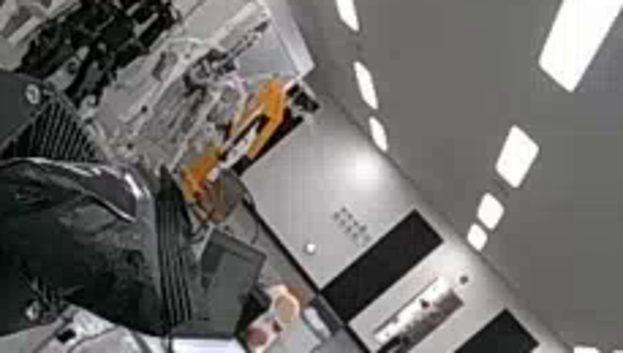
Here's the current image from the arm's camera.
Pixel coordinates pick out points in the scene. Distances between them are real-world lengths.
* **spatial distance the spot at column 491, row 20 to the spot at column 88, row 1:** 2.53m
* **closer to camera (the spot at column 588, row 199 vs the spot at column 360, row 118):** the spot at column 588, row 199
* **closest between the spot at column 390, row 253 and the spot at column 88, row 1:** the spot at column 88, row 1
